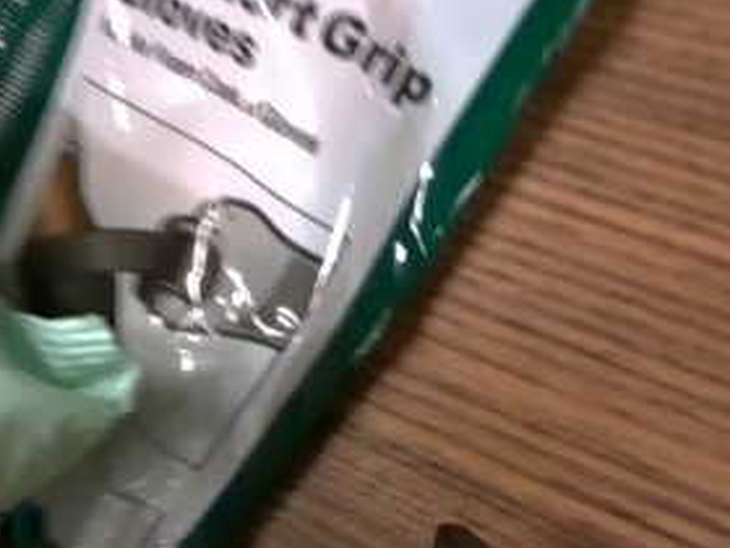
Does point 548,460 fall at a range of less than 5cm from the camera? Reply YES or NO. NO
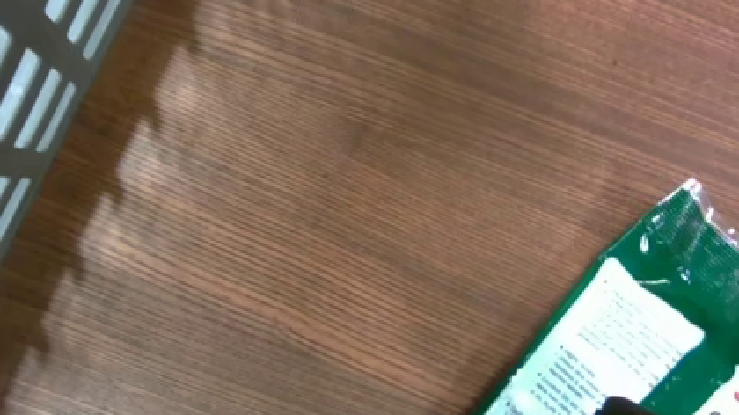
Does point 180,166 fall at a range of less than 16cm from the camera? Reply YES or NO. NO
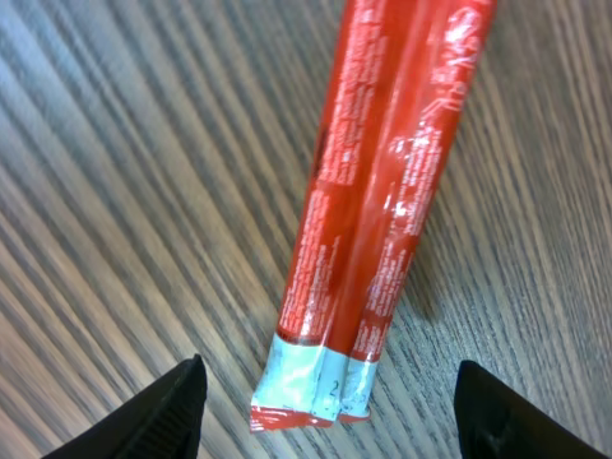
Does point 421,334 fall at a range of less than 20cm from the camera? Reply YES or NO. YES
